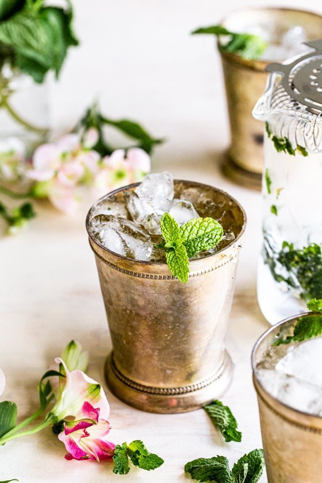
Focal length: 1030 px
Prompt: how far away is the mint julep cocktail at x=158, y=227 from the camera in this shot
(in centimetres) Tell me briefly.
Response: 57.0 centimetres from the camera.

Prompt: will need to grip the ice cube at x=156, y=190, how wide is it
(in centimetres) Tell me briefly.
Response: About 2.1 centimetres.

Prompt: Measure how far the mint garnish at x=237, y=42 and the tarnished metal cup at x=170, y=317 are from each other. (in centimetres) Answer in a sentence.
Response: It comes to 29.7 centimetres.

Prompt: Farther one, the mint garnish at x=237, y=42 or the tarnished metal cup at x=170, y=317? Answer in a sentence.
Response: The mint garnish is the farther one.

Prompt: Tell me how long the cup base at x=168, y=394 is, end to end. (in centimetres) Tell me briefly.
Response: 6.5 centimetres end to end.

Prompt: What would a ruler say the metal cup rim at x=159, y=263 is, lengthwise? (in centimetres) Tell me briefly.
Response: About 8.4 centimetres, I think.

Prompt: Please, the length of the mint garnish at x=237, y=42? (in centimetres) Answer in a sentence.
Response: That's around 5.2 centimetres.

